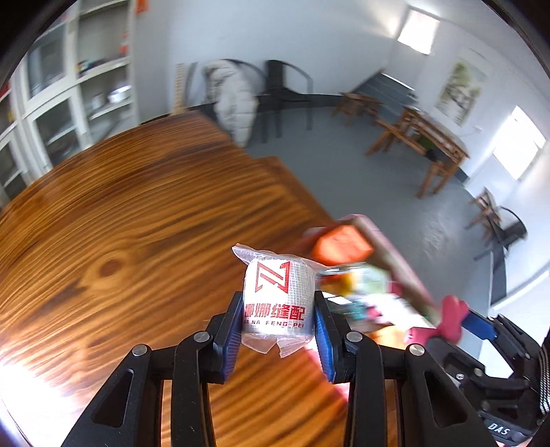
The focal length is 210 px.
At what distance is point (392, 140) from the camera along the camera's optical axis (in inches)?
85.79

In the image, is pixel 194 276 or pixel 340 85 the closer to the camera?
pixel 194 276

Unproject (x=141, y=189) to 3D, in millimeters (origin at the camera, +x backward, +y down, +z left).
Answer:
(-332, -98, 258)

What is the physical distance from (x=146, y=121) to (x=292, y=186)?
156.9 centimetres

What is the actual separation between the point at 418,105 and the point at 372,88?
90.6cm

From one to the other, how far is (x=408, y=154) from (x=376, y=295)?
328.6 cm

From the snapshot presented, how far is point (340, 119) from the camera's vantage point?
8.701ft

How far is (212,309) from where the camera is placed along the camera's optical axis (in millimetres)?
250

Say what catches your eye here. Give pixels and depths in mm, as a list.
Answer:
- orange block (344, 244): 281 mm
- wooden worktop (138, 241): 276 mm
- white roll (279, 297): 92 mm
- box (395, 254): 290 mm

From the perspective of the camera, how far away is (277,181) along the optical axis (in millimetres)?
409

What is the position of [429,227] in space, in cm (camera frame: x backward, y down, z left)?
(-170.5, -14.0, -149.4)

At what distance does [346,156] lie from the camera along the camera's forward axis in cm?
201.6

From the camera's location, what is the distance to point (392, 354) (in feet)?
0.215

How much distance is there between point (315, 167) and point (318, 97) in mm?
1671

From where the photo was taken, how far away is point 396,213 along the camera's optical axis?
5.496ft

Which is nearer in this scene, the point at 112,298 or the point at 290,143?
the point at 112,298

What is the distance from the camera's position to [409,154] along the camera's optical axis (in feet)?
8.653

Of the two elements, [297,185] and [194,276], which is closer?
[194,276]
